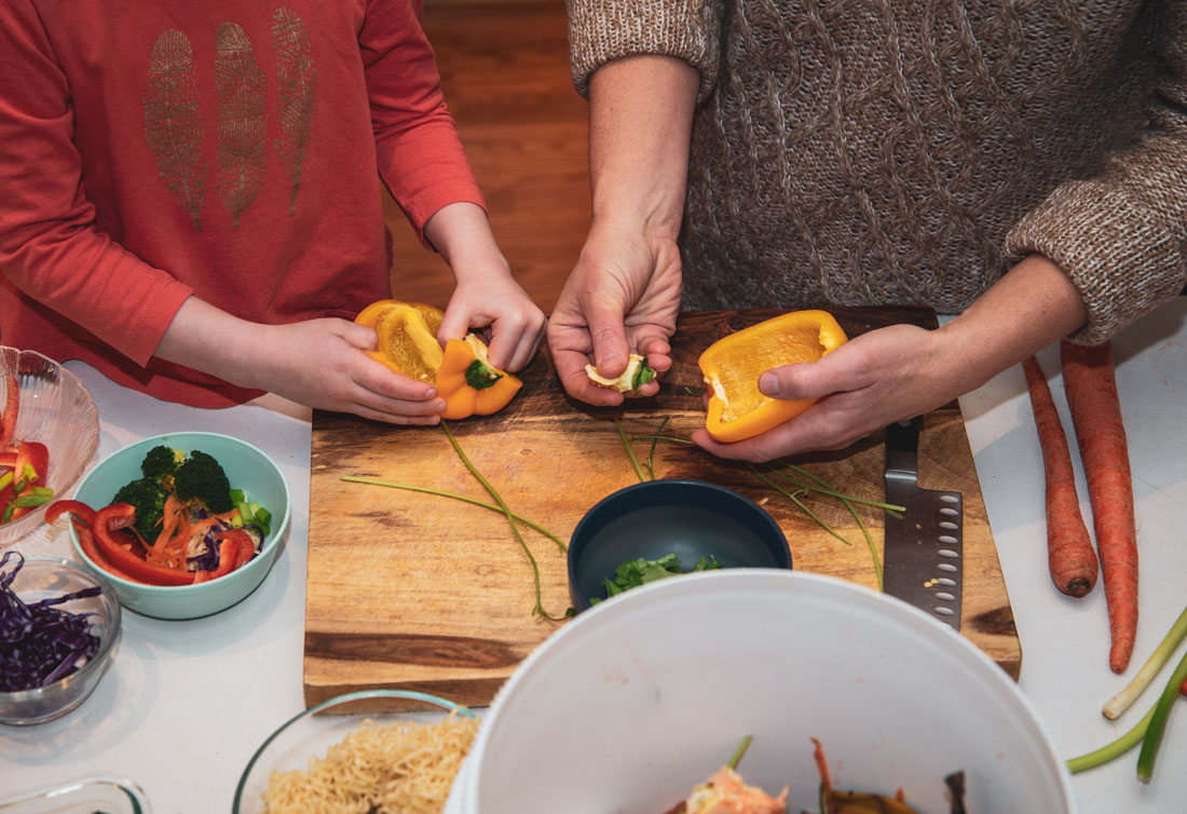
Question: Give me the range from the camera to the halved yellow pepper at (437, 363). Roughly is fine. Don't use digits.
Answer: seventy-nine centimetres

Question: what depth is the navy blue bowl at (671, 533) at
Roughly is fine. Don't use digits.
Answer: seventy-one centimetres

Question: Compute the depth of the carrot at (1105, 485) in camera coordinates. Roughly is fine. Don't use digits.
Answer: seventy-five centimetres

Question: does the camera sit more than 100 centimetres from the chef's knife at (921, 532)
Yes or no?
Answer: no

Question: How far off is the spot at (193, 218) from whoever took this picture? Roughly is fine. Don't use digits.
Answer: eighty centimetres

